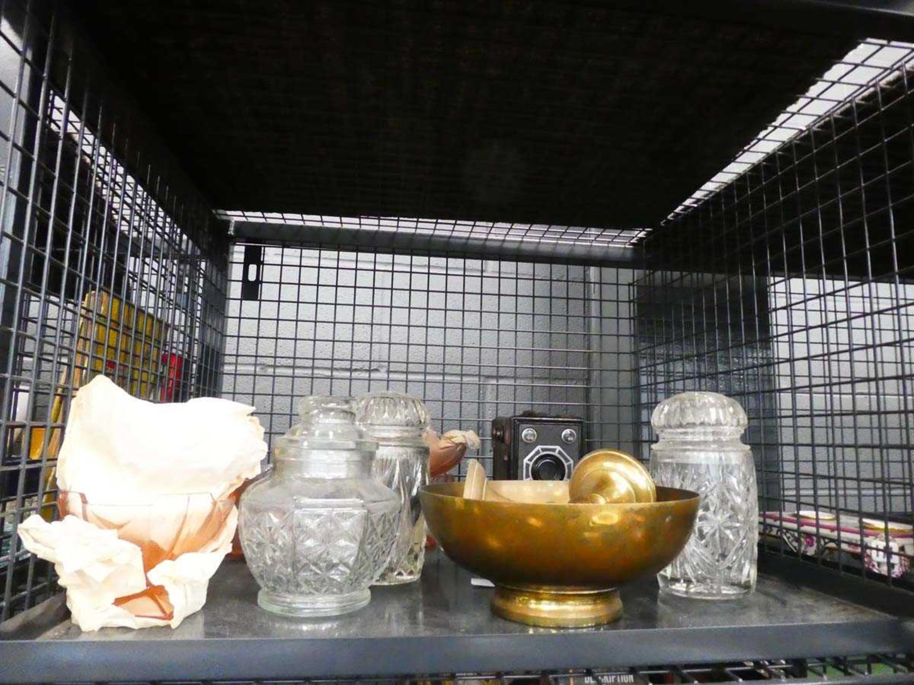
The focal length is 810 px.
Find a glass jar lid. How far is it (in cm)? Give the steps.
Pixel: (324, 428)
Edges: (278, 438), (357, 425)
Size in the image = sqrt((357 - 278)^2 + (438 - 425)^2) = 80 px
True size ≈ 7.2 cm
Depth = focal length * true size / size in the image = 810 * 7.2 / 80 = 72.9 cm
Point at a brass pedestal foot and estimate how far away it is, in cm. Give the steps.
Pixel: (557, 606)
Edges: (491, 604), (621, 608)
Size in the image = sqrt((621 - 491)^2 + (608 - 604)^2) = 130 px
True size ≈ 10.4 cm
Depth = focal length * true size / size in the image = 810 * 10.4 / 130 = 64.8 cm
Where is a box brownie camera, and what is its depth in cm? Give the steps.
Pixel: (536, 446)
Edges: (491, 451), (583, 441)
Size in the image = sqrt((583 - 491)^2 + (451 - 441)^2) = 93 px
True size ≈ 11.6 cm
Depth = focal length * true size / size in the image = 810 * 11.6 / 93 = 101.0 cm
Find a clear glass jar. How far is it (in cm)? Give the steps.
Pixel: (319, 517)
Edges: (306, 616), (333, 398)
Size in the image = sqrt((333 - 306)^2 + (616 - 398)^2) = 220 px
True size ≈ 18.1 cm
Depth = focal length * true size / size in the image = 810 * 18.1 / 220 = 66.6 cm
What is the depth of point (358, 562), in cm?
66.6
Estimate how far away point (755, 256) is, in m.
0.976
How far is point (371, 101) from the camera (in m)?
0.836
